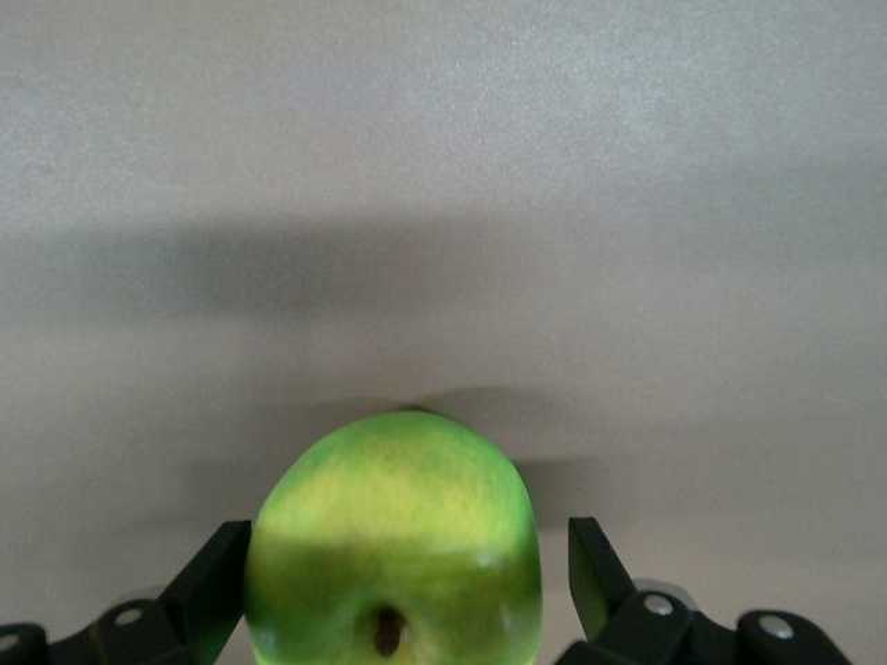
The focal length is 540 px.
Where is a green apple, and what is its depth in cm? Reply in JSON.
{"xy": [392, 554], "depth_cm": 11.4}
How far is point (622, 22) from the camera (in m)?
0.14
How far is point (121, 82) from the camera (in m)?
0.15
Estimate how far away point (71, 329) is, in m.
0.17
